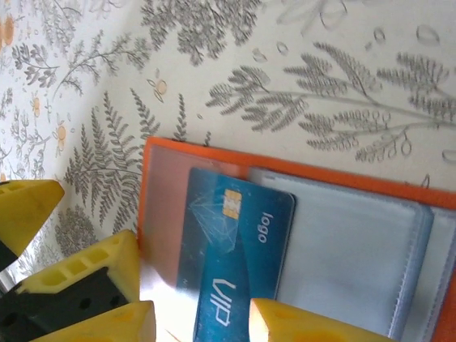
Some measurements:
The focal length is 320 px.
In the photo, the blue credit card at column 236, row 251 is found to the right of the gripper.
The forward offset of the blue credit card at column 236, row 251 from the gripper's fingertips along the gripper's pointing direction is four centimetres.
